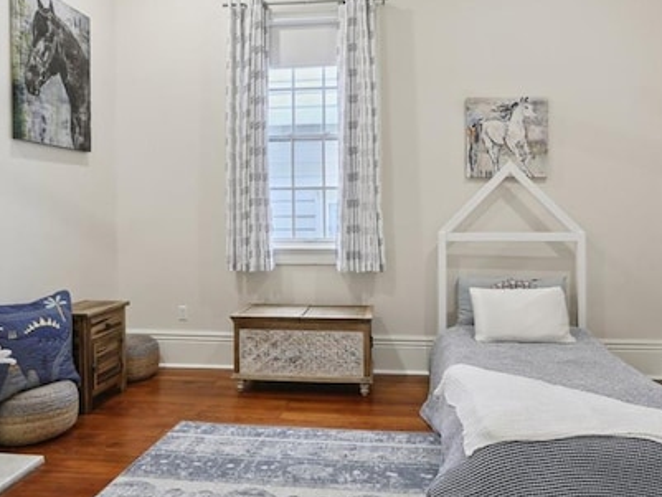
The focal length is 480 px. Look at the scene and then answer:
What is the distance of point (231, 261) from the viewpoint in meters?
3.71

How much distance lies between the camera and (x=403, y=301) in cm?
372

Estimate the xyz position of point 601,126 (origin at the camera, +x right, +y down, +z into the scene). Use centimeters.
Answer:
(201, -91, 346)

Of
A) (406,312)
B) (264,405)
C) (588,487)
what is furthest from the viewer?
(406,312)

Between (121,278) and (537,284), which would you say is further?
(121,278)

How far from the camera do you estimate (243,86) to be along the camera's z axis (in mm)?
3618

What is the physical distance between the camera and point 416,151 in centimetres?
363

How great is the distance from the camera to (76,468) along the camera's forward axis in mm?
2396

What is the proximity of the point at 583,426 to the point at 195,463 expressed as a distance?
5.75 ft

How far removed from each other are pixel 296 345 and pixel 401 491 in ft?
4.57

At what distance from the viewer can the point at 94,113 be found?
3.66 m

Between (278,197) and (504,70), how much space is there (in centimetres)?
201

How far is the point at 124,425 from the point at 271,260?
57.9 inches

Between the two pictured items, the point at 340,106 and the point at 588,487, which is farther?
the point at 340,106

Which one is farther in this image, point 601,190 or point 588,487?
point 601,190

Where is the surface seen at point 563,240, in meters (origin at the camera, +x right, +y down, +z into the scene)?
(1.66, -0.06, 3.36)

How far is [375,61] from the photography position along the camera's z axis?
351cm

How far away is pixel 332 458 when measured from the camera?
2.42m

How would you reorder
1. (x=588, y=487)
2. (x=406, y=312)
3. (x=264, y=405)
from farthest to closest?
(x=406, y=312), (x=264, y=405), (x=588, y=487)

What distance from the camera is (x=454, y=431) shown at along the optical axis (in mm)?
2054

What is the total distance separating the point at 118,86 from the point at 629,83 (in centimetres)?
398

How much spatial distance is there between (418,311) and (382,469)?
158cm

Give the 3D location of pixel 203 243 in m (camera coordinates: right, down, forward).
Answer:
(-1.03, -0.05, 3.91)
